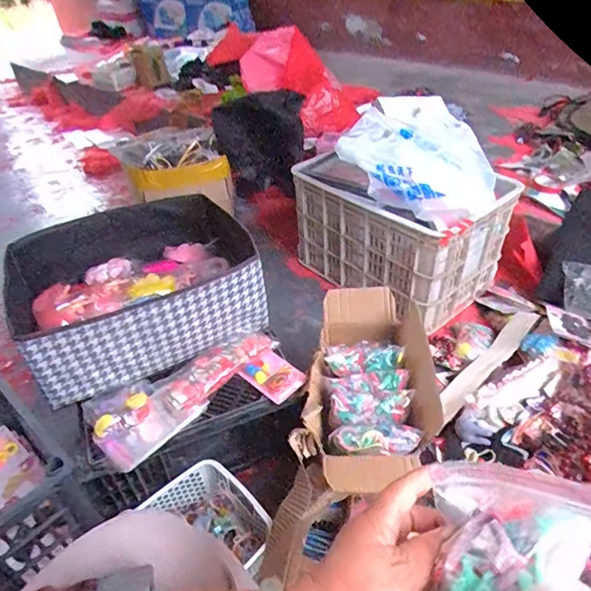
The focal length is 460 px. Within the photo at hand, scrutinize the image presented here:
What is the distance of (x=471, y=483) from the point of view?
31.4 centimetres

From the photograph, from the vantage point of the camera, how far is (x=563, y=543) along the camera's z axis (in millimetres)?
251

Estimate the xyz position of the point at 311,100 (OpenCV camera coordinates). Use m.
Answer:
(0.054, -0.662, 1.559)

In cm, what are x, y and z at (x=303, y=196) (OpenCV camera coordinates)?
(2.3, -27.0, 125.5)

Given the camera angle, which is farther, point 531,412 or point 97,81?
point 97,81

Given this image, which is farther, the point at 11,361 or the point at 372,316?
the point at 11,361

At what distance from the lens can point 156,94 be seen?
7.327ft

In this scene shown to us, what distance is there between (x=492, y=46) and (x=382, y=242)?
69.15 inches

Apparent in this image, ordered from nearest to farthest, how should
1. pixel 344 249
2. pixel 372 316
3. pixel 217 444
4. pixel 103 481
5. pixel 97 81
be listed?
pixel 103 481, pixel 217 444, pixel 372 316, pixel 344 249, pixel 97 81

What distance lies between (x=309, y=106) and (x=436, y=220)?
0.77 m

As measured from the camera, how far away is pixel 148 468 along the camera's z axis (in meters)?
0.75

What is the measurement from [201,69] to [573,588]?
8.003 feet

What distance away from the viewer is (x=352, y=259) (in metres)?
1.21

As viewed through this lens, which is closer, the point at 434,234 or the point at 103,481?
the point at 103,481

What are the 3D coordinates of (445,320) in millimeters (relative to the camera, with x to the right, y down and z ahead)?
(382, 63, 1172)

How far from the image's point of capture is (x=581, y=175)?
1323 millimetres

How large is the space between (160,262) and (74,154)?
5.414ft

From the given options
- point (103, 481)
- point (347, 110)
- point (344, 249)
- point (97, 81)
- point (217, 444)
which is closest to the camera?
point (103, 481)

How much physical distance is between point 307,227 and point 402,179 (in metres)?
0.40

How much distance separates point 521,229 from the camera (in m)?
1.23

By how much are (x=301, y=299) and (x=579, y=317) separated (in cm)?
67.8

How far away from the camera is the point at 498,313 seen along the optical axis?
1.14m

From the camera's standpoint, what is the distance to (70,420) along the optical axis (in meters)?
0.88
